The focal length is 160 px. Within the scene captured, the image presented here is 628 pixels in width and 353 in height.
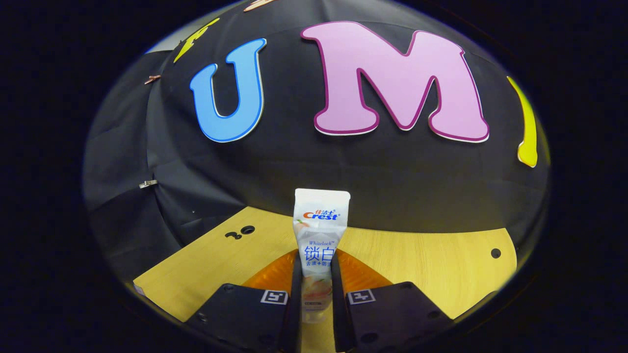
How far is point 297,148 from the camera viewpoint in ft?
1.09

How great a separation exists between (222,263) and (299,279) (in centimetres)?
41.3

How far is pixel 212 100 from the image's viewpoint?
0.32m

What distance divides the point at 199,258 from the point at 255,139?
45.7 centimetres

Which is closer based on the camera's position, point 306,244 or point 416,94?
point 306,244

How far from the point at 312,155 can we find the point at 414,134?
21.4cm

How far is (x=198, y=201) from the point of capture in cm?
58.3

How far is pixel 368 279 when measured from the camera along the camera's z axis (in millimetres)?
82

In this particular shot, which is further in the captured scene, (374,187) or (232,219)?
(232,219)

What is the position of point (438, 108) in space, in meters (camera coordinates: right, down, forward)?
(0.217, -0.145, 0.184)

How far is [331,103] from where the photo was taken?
24.8 cm

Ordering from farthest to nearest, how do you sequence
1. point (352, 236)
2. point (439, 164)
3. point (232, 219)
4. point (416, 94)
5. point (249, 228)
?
point (232, 219) → point (249, 228) → point (352, 236) → point (439, 164) → point (416, 94)

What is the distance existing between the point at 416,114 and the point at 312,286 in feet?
1.02

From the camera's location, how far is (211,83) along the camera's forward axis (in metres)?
0.29

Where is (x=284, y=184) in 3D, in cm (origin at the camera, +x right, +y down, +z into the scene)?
(-8.3, 1.0, 42.7)

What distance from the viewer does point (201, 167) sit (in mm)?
490

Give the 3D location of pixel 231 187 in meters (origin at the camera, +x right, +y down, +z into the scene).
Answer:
(-0.311, 0.026, 0.537)

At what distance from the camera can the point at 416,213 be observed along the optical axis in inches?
13.22

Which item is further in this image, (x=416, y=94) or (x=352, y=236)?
(x=352, y=236)

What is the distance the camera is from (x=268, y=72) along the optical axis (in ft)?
0.80

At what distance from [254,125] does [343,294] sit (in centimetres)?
37.5

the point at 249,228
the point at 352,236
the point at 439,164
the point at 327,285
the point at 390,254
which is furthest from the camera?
the point at 249,228

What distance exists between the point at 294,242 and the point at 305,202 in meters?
0.36
